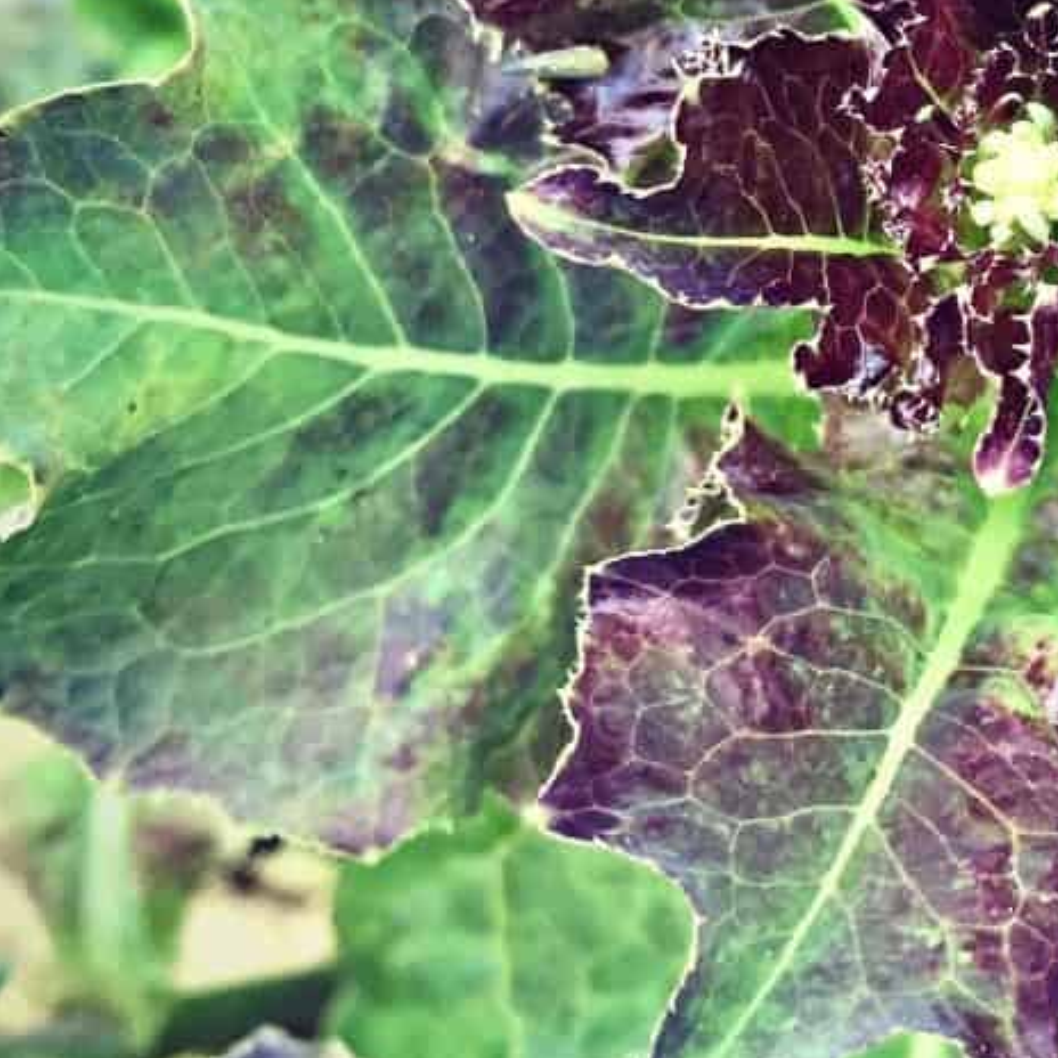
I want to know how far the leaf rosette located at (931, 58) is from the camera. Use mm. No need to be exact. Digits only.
417
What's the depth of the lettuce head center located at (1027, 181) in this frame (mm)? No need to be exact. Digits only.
415
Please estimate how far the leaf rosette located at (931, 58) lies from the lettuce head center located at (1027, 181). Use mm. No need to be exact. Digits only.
18
